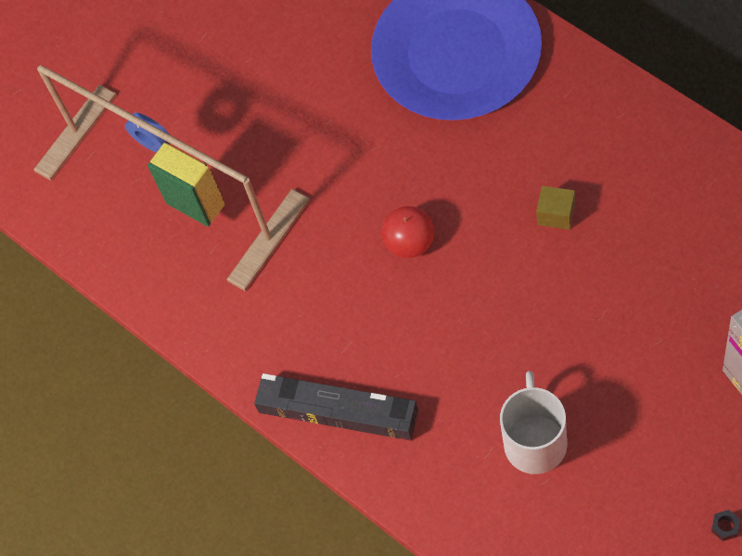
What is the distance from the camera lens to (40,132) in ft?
8.683

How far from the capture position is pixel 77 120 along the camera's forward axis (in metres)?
2.633

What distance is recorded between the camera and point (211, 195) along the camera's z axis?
2.459 meters

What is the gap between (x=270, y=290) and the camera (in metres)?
2.500

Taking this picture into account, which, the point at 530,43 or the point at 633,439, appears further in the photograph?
the point at 530,43

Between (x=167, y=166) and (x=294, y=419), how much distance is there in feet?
1.224

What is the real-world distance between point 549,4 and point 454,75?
45.9cm

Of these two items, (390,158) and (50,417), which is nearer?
(390,158)

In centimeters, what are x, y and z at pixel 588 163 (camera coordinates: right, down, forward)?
(29.9, -15.8, 252.3)

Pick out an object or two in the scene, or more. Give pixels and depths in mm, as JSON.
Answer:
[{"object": "block", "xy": [556, 208], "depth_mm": 2455}, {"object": "mug", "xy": [533, 429], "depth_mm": 2371}]

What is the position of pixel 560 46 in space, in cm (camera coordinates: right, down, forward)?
(26.9, -32.8, 260.4)

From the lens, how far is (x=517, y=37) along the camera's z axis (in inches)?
102.62

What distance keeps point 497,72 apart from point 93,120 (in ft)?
1.910

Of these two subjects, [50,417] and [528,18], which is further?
[50,417]

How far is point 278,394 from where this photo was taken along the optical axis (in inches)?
94.35

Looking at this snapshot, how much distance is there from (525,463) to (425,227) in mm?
352

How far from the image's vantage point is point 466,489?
2352 mm

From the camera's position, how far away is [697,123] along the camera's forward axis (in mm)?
2528
